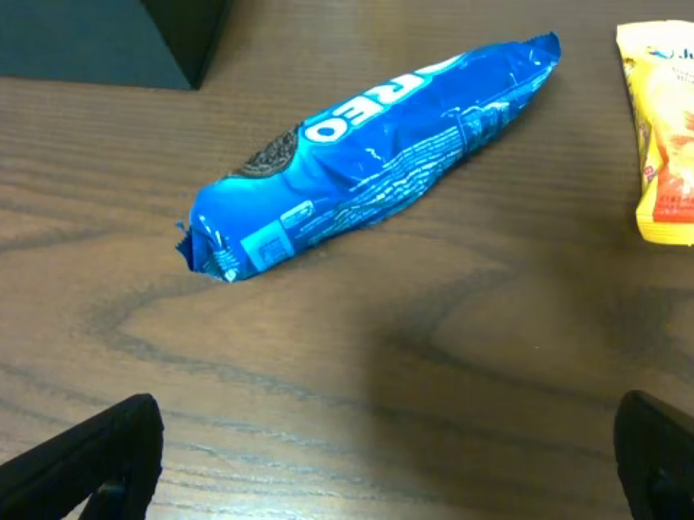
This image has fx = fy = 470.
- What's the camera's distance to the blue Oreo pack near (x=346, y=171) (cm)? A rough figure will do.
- 19 centimetres
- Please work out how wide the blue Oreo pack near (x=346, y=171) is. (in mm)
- 53 millimetres
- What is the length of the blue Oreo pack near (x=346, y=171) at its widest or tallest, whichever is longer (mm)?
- 174 millimetres
